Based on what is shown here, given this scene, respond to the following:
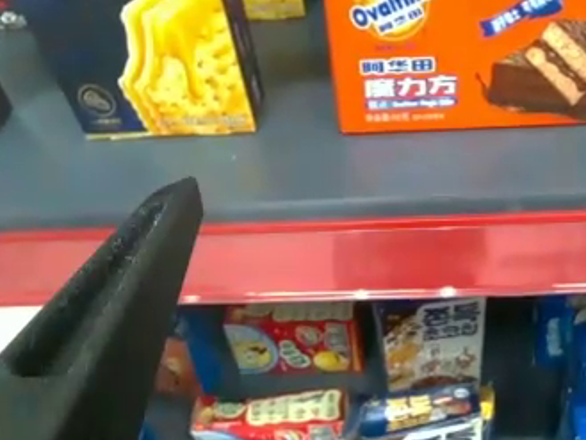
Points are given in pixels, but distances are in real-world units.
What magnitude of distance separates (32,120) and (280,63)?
156 millimetres

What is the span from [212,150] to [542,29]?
0.181 m

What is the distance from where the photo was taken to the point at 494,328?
2.134 ft

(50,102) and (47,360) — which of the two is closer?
(47,360)

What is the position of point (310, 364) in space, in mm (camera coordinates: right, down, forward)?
(21, 160, 649)

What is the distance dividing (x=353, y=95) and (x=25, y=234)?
0.578 feet

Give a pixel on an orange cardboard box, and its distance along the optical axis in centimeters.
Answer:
(512, 16), 26.4 centimeters

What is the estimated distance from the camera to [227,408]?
22.09 inches

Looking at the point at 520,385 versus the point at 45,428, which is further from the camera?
the point at 520,385

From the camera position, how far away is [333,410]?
0.540 metres

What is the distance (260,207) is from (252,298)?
47mm

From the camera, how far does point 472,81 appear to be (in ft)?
0.941

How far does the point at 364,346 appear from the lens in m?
0.641

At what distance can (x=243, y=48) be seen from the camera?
31.8cm

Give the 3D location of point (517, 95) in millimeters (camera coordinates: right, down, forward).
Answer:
(115, -64, 288)

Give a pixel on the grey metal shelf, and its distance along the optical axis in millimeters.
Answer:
(526, 157), 279 millimeters

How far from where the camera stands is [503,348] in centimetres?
63.0

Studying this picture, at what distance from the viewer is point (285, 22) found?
0.449 meters

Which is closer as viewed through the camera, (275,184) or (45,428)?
(45,428)
